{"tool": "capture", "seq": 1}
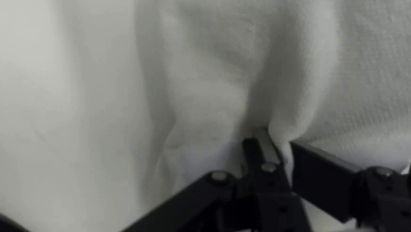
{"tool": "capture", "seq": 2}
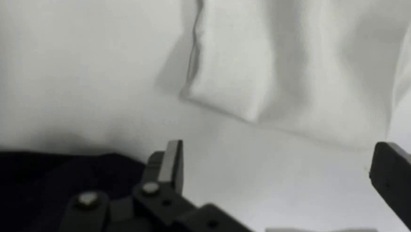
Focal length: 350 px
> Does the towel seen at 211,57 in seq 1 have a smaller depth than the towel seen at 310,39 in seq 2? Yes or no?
yes
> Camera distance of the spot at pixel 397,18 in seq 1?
13.6 cm
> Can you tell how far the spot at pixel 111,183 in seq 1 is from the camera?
18.6 cm
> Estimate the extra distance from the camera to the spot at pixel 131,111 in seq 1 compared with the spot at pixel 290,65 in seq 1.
2.7 cm
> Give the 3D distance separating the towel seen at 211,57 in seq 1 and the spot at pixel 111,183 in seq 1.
8.7 cm
